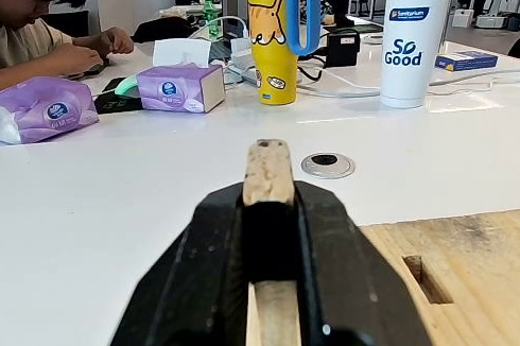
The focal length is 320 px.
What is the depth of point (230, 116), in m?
0.445
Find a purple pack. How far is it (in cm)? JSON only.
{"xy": [42, 108], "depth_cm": 40.0}
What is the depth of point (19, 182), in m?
0.315
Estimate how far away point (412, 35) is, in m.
0.419
